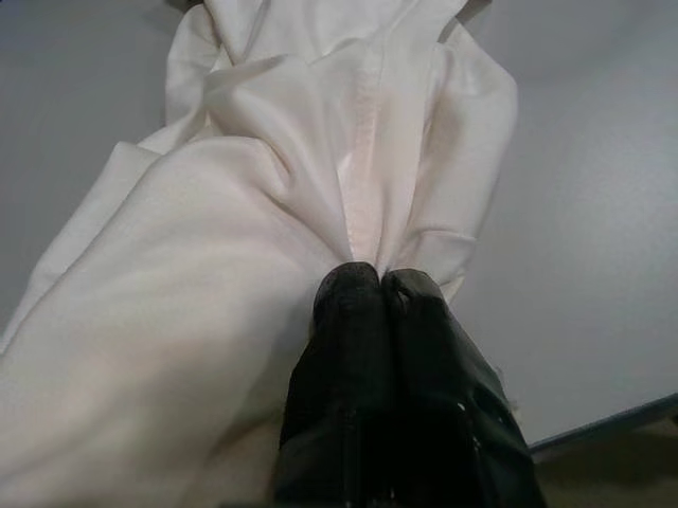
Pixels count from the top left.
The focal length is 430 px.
Looking at this photo, what's the depth of the spot at <644, 75>? 5.3 inches
Say the depth of the spot at <420, 189>. 4.8 inches
Work out how far the spot at <277, 242> is from the camera's viewpoint. 4.2 inches
In this picture, how far from the camera is the spot at <172, 377>? 3.4 inches
the camera and the spot at <480, 302> less than 1.9 inches apart? (yes/no) No
So is the spot at <428, 282> further from the camera than 8 inches, would you say? (yes/no) No
Looking at this photo, what's the depth of the spot at <293, 146>? 4.4 inches
